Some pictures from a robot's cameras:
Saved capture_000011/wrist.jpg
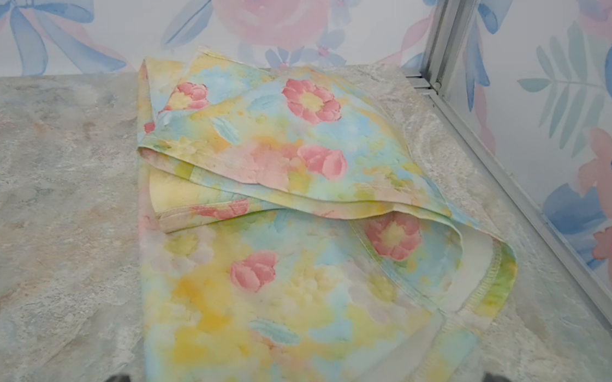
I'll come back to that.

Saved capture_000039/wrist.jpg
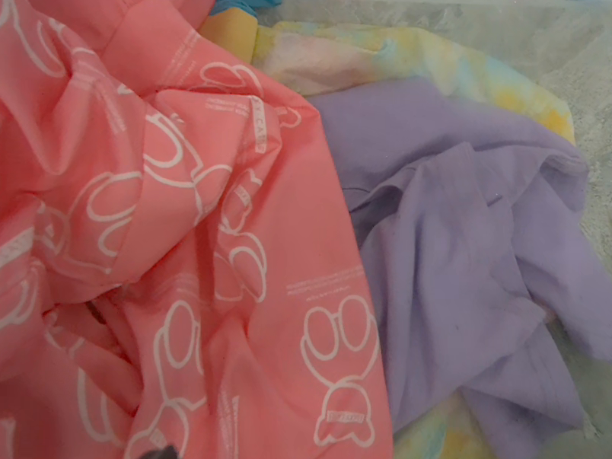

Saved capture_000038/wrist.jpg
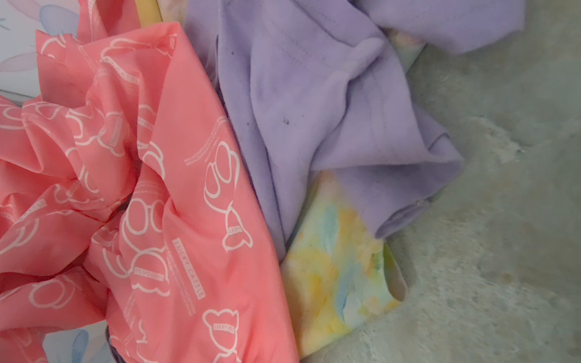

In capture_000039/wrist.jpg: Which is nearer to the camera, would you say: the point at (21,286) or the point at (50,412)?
The point at (21,286).
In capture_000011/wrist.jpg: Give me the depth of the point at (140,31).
444 millimetres.
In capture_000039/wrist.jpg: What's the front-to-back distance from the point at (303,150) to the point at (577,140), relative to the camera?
71 millimetres.
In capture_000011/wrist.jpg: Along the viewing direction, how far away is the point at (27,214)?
282 millimetres.
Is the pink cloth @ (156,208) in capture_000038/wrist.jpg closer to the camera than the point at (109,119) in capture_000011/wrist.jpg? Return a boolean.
True
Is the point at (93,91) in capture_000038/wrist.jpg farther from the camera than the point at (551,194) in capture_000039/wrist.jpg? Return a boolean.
False
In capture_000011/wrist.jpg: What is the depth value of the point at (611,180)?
311 millimetres.
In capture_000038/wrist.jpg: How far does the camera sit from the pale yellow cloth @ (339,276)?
179 millimetres.
